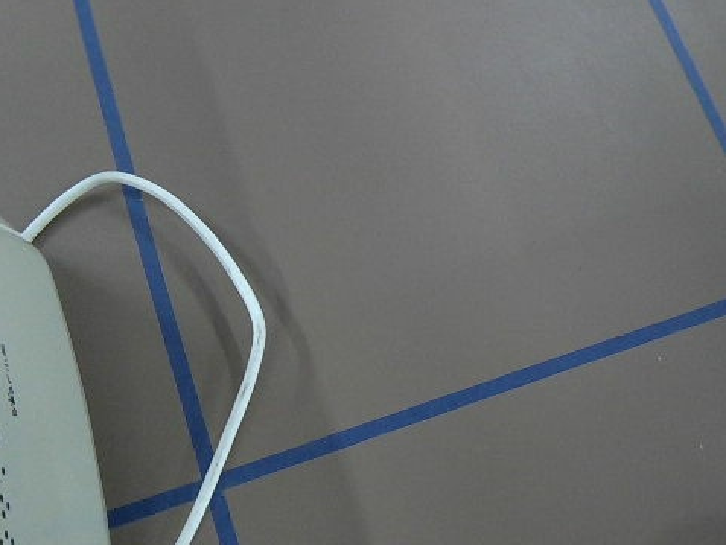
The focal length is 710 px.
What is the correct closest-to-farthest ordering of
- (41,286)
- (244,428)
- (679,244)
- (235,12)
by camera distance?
1. (41,286)
2. (244,428)
3. (679,244)
4. (235,12)

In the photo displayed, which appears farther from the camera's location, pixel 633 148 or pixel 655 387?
pixel 633 148

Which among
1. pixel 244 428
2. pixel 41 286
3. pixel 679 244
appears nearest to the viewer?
pixel 41 286

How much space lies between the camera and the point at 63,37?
0.499m

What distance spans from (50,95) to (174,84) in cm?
7.9

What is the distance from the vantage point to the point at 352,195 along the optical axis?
0.472 metres

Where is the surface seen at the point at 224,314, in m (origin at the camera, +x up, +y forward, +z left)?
(-0.026, 0.444, 0.086)

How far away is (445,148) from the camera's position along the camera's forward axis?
1.593ft

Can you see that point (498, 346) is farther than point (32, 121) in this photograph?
No

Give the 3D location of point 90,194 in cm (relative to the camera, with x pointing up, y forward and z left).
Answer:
(4.9, 46.5, 17.3)

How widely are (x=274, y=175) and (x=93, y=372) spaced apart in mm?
166

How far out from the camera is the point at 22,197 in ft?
1.520

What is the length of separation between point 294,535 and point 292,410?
0.072 meters

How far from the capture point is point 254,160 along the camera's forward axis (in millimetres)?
477

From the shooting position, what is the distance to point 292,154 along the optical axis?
1.574 feet

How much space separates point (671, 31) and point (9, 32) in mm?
469

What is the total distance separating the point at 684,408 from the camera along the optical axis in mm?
437

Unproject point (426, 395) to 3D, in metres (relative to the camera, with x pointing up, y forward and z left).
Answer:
(-0.076, 0.434, -0.040)

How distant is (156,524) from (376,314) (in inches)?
7.00

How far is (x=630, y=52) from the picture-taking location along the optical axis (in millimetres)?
515

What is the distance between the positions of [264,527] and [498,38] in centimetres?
36.8

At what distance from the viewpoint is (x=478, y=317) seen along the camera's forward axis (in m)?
0.450

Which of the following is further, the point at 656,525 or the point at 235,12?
the point at 235,12
